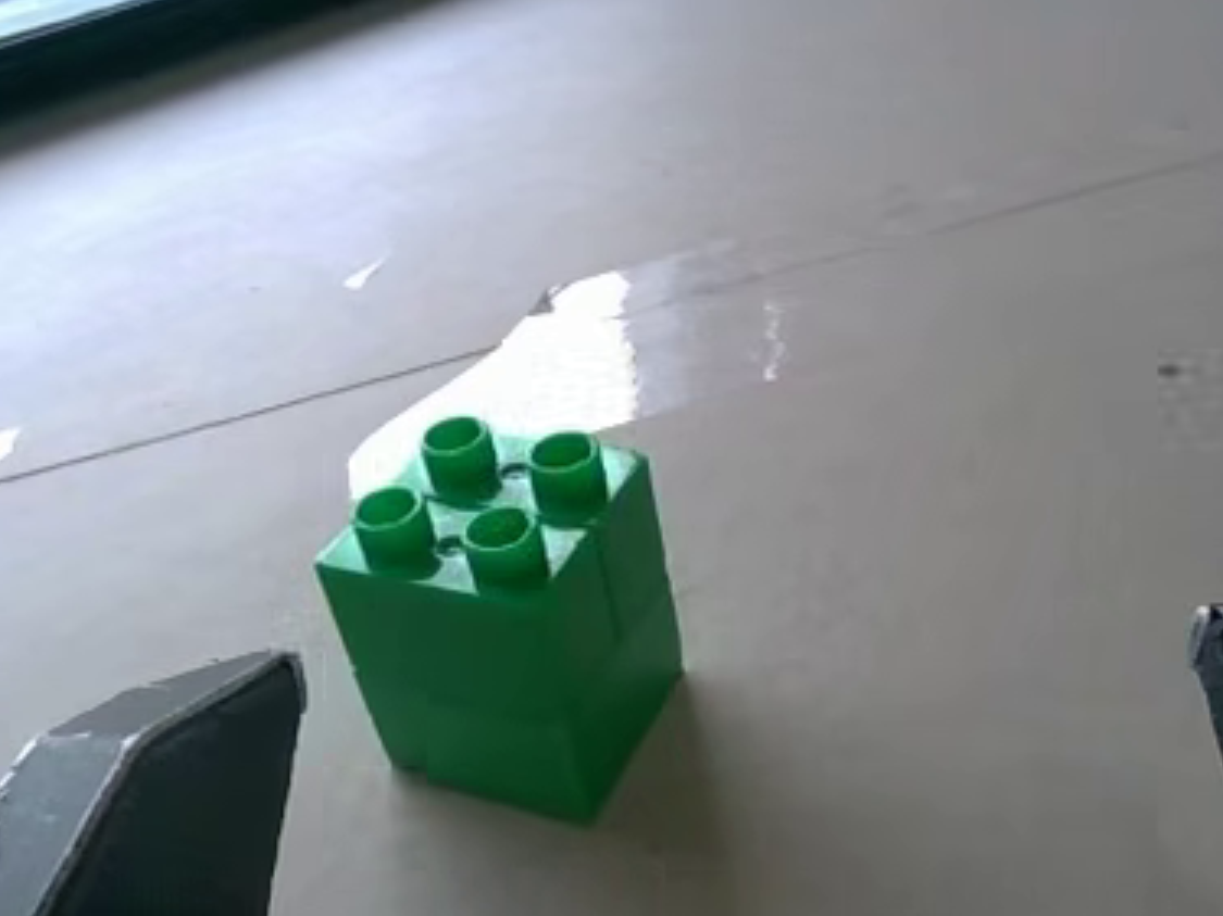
the green cube physical width - 50 mm
the green cube distance from lens - 145 mm
